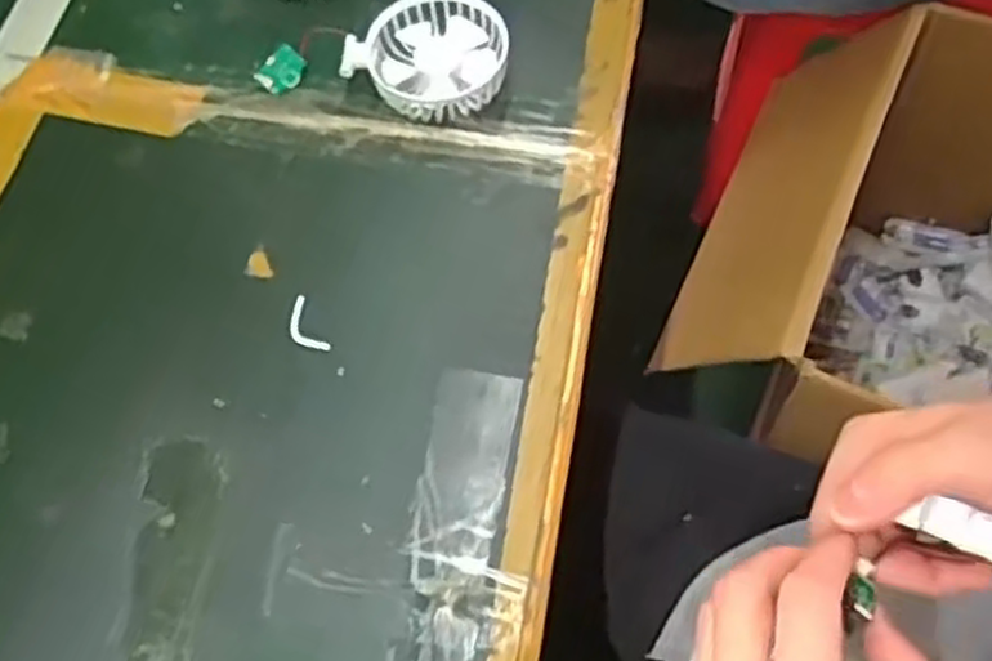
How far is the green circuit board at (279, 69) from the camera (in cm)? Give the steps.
Edges: (300, 54), (265, 90)
Real span ~ 3.3 cm
Span in pixels = sqrt((300 - 265)**2 + (90 - 54)**2) = 50 px
Focal length ~ 950 px
Distance = focal length * real span / span in pixels = 950 * 3.3 / 50 = 62.7 cm
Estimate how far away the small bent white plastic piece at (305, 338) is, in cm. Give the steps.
Edges: (297, 295), (327, 352)
Real span ~ 3.7 cm
Span in pixels = sqrt((327 - 297)**2 + (352 - 295)**2) = 64 px
Distance = focal length * real span / span in pixels = 950 * 3.7 / 64 = 54.9 cm
